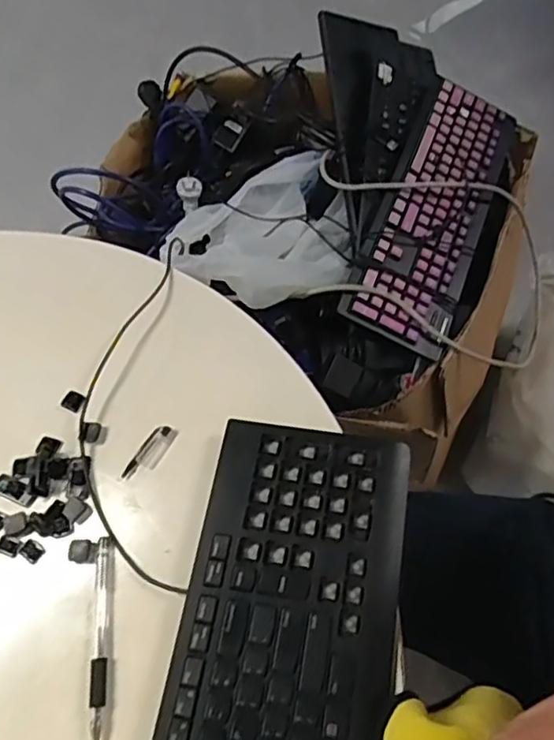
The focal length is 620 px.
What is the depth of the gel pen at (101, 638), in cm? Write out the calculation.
Edge pixels: (103, 536), (98, 739)
Physical size parallel to the image plane ≈ 14.1 cm
Size in pixels = √((103 − 98)² + (739 − 536)²) = 203 px
Depth = focal length × physical size / size in pixels = 620 × 14.1 / 203 = 43.1 cm
